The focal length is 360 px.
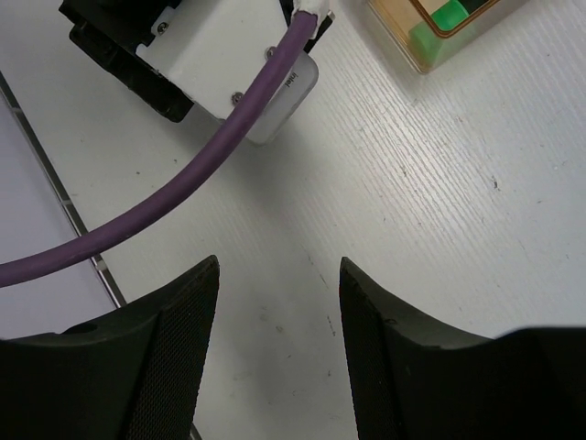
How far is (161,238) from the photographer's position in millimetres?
292

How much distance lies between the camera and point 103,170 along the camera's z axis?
30.0 cm

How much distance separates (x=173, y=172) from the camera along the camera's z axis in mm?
288

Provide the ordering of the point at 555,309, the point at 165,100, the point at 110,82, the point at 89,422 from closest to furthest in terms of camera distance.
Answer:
the point at 89,422
the point at 165,100
the point at 555,309
the point at 110,82

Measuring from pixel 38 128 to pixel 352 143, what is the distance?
271 millimetres

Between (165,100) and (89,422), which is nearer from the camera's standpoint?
(89,422)

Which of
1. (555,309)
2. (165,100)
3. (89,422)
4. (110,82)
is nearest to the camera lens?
(89,422)

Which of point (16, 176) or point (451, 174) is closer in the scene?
point (451, 174)

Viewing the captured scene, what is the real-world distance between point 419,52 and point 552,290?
0.183 meters

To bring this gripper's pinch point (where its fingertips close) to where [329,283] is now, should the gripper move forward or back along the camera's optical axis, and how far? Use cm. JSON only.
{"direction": "forward", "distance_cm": 11.9}

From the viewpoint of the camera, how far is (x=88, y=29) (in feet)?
0.624

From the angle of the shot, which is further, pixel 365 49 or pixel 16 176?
pixel 16 176

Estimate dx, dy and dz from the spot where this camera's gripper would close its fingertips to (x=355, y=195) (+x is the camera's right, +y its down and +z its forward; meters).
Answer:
(0.052, -0.038, 0.113)

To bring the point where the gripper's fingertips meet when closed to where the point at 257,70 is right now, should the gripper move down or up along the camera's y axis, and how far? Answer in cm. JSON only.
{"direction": "up", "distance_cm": 7.1}

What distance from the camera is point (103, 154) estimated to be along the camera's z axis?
0.299 metres

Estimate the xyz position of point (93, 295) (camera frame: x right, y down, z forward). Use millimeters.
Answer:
(-171, 60, 305)

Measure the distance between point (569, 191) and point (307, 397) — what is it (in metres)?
0.236

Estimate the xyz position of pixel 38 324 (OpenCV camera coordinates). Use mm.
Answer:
(-227, 89, 316)

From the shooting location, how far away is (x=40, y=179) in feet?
1.014

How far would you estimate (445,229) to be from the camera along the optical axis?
0.252 meters

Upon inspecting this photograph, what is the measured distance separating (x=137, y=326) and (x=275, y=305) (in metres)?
0.204

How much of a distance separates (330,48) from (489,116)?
0.122m

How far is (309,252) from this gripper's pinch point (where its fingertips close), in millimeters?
122

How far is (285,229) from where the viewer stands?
0.896 ft

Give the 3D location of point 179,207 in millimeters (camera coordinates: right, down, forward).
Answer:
(-91, -14, 288)

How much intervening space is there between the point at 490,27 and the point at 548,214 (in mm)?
132

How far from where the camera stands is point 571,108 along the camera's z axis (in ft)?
0.768
